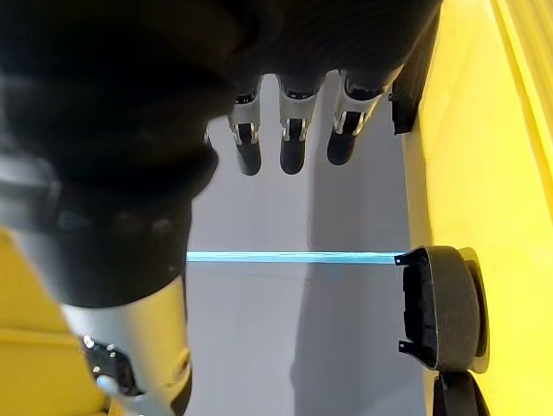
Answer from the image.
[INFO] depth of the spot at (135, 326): 6.9 cm
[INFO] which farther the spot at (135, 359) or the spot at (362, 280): the spot at (362, 280)
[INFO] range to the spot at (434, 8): 6.7 cm
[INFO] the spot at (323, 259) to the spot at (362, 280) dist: 13.6 cm
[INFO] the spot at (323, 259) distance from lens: 96.0 cm
